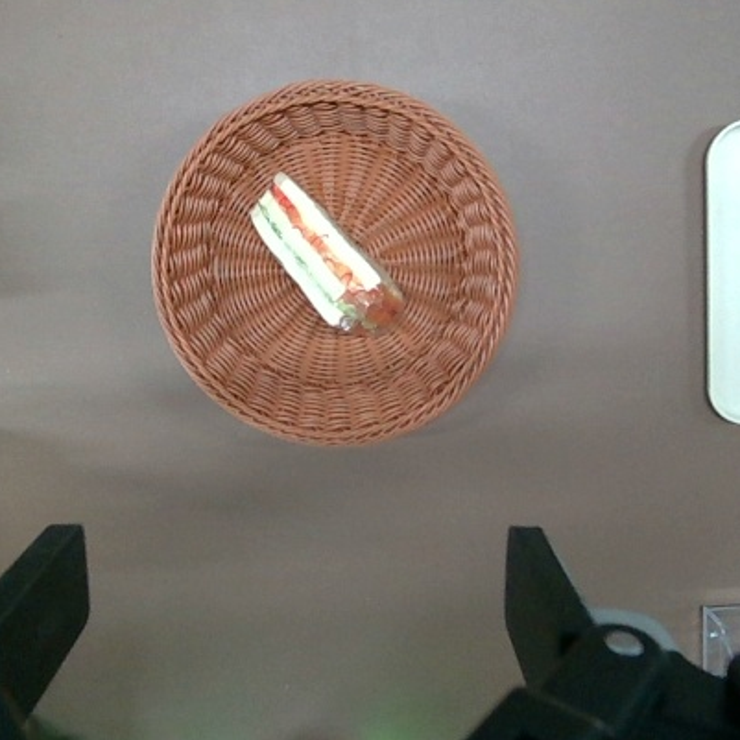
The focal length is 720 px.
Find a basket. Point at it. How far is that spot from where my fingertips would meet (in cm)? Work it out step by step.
Where the fingertips would meet: pixel (302, 537), depth ≈ 16.3 cm
Basket: pixel (203, 320), depth ≈ 61.3 cm
Forward = object depth - fingertip depth = 61.3 - 16.3 = 45.0 cm
Right of the fingertips ≈ -11.8 cm
Down from the fingertips ≈ -4.2 cm
Total distance = √(forward² + right² + down²) = √(45.0² + (-11.8)² + (-4.2)²) = 46.7 cm
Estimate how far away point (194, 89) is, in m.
0.609
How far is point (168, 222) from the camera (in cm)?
57.1
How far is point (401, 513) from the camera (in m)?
0.662
